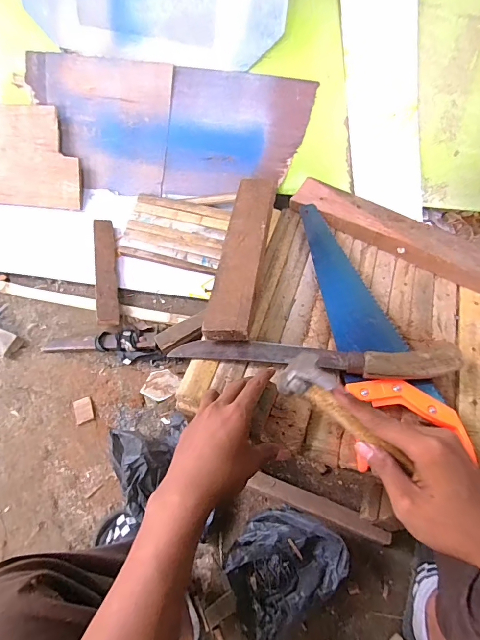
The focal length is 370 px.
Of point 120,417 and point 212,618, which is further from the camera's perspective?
point 120,417

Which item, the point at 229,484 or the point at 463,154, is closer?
the point at 229,484

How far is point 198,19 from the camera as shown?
1.010 m

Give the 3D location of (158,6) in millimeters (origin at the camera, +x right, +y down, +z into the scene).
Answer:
(-219, -846, 1004)

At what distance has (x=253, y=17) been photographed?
3.223ft

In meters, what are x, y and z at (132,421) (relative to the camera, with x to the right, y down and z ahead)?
(-0.264, 0.248, 0.908)

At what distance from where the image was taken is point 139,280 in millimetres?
1081

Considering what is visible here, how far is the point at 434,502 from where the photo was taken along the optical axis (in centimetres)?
28.1

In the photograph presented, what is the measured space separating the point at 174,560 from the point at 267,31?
1.200 metres

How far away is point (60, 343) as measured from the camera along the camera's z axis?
0.997 metres

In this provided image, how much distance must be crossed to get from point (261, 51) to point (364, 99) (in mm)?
318

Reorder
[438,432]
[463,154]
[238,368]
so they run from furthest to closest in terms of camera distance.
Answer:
[463,154] → [238,368] → [438,432]

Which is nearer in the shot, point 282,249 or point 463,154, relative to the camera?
point 282,249

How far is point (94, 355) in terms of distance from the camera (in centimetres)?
98.7

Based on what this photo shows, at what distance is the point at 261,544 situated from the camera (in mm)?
670

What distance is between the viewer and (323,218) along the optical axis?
0.596 metres

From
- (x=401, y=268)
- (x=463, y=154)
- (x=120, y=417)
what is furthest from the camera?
(x=463, y=154)

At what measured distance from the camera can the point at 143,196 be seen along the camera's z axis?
1.138 metres

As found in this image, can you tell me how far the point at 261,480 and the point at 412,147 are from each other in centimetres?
98.6

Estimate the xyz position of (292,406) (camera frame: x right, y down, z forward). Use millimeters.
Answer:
(62, 103, 443)

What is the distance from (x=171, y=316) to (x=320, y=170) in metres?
0.629

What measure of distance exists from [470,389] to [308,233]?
1.016 feet

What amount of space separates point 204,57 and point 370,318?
989mm
